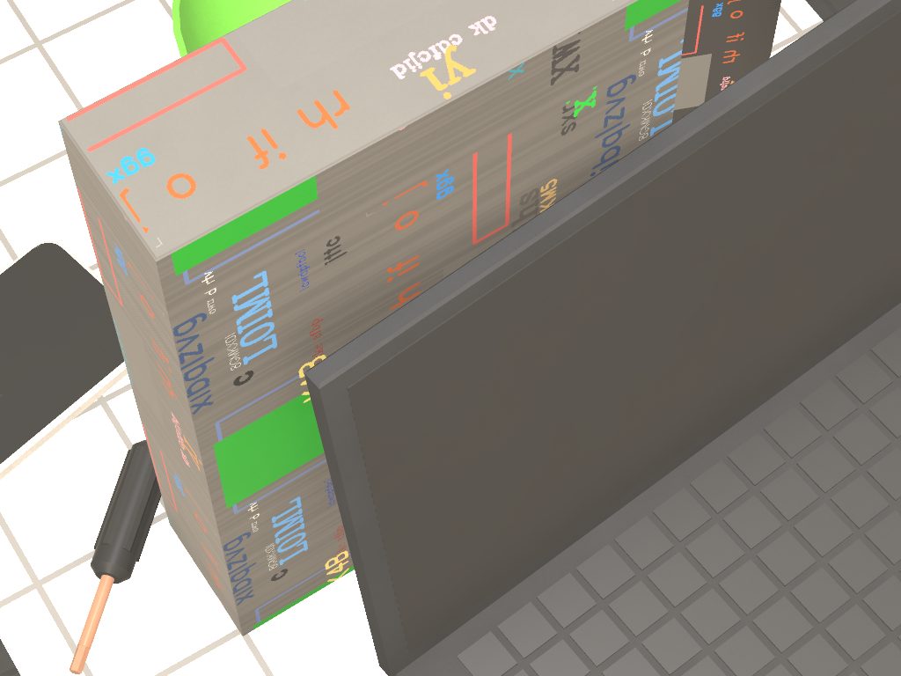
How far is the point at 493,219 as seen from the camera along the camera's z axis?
69.9 cm

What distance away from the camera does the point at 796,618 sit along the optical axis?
830 mm

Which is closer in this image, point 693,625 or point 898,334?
point 693,625

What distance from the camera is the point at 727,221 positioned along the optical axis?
0.762 m

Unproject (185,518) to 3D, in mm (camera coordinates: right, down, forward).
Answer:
(-97, 66, 814)

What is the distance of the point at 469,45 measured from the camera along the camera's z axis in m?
0.638

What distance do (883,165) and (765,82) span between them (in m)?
0.106

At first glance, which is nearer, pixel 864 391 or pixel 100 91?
pixel 864 391

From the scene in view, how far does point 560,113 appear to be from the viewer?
672 millimetres

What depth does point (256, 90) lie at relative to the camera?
0.631 meters

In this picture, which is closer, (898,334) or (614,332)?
(614,332)

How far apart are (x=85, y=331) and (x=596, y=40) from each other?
12.67 inches

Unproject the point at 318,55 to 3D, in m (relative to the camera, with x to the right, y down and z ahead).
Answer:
(-0.038, -0.081, 0.636)

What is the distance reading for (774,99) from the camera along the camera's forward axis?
730mm

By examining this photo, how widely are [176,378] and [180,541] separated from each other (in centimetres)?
20.0

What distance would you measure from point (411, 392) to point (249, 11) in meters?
0.322

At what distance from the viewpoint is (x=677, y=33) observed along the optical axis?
2.217ft
